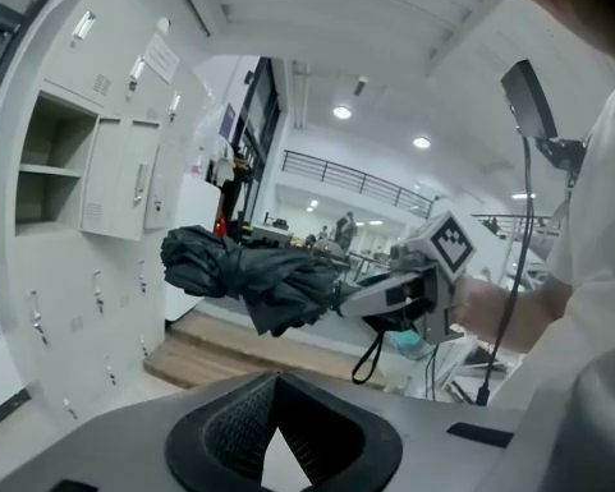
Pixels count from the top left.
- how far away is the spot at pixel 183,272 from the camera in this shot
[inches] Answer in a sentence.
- The distance from the camera to the spot at pixel 183,272 is 7.1 in.
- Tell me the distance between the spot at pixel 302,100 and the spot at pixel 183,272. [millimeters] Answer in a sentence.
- The real-world distance between the spot at pixel 302,100 and the spot at pixel 183,272 is approximately 5786 mm.
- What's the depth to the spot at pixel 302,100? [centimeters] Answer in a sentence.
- The distance between the lens and the spot at pixel 302,100 is 454.7 cm.
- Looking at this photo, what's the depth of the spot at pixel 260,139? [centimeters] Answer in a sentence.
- Along the camera's viewing axis, the spot at pixel 260,139 is 409.7 cm out.
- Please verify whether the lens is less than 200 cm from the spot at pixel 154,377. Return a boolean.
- True
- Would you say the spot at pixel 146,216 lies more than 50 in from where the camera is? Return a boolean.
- False
